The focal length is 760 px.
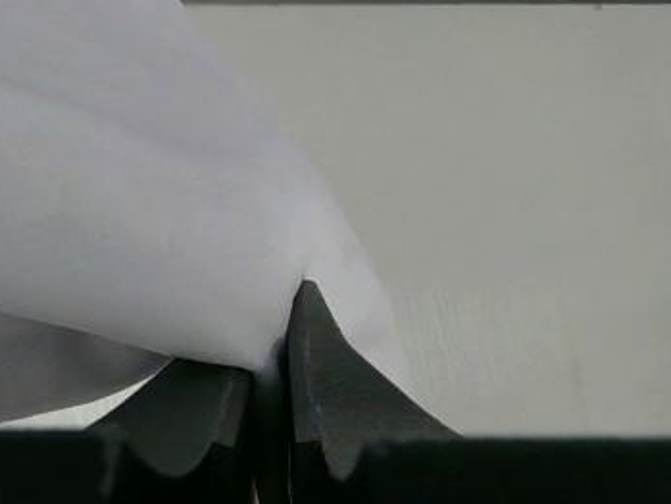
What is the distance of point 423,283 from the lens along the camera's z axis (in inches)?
18.11

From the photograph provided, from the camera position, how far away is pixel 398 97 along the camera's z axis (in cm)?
46.3

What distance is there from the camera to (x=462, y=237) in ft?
1.57

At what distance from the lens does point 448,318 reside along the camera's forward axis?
1.533ft

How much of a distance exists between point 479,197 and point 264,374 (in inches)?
15.63

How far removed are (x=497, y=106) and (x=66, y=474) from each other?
0.50 meters

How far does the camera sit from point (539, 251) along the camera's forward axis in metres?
0.51

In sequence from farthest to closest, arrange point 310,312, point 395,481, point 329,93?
point 329,93 > point 310,312 > point 395,481

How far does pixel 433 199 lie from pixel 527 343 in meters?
0.12

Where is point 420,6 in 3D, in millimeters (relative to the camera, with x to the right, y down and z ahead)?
(54, -158, 481)

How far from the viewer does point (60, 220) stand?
10.2 cm

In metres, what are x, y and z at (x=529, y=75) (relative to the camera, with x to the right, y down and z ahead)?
(0.134, -0.122, 0.524)

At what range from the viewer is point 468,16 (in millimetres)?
500

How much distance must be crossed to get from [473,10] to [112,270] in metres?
0.45

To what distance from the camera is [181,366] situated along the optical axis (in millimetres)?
97

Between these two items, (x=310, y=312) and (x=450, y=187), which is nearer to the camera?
(x=310, y=312)

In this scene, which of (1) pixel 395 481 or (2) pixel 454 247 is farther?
(2) pixel 454 247

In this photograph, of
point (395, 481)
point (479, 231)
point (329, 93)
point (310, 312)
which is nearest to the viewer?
point (395, 481)

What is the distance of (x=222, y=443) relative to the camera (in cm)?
7.1

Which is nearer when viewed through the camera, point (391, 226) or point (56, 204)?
point (56, 204)

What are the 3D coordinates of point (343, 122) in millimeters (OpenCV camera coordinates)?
(4, -76, 439)

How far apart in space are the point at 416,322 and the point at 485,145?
0.13m

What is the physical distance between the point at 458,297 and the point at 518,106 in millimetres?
141
